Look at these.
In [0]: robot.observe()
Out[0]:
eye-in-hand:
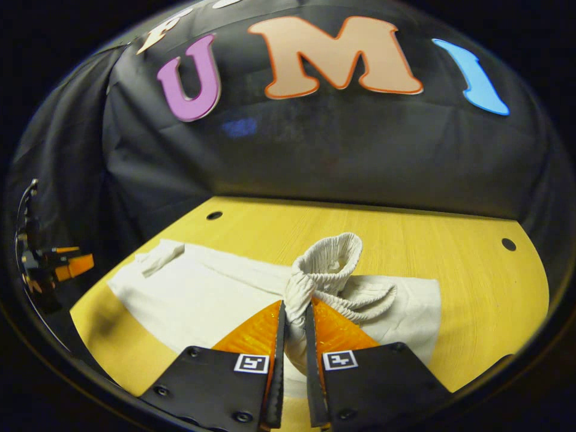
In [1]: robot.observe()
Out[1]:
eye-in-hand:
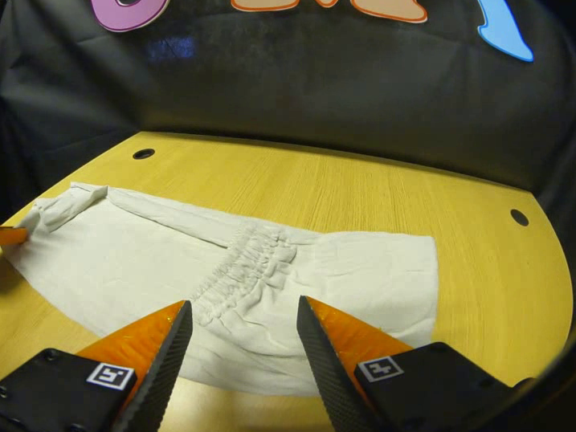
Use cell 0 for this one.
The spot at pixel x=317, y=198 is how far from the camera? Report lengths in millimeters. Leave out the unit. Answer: 573
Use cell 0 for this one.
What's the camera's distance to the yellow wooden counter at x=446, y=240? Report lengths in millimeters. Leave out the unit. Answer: 336
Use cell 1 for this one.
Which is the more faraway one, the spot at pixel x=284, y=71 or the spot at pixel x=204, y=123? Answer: spot at pixel x=204, y=123
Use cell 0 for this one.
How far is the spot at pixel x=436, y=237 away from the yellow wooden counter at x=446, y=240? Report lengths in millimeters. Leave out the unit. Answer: 30
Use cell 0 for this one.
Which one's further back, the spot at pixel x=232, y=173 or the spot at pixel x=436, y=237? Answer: spot at pixel x=232, y=173
